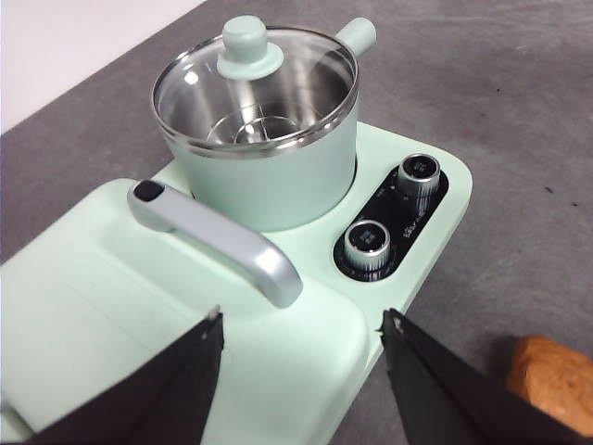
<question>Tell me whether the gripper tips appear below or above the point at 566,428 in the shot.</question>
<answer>In the shot, the gripper tips are above the point at 566,428.</answer>
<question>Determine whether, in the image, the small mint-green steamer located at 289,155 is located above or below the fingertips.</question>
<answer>In the image, the small mint-green steamer located at 289,155 is above the fingertips.</answer>
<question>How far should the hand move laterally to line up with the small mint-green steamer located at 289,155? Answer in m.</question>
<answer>The TCP must translate sideways to align with the small mint-green steamer located at 289,155, by 0.011 m to the left.</answer>
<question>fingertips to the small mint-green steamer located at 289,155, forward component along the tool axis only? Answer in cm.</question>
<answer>The approach depth from the fingertips to the small mint-green steamer located at 289,155 is about 18.1 cm.</answer>
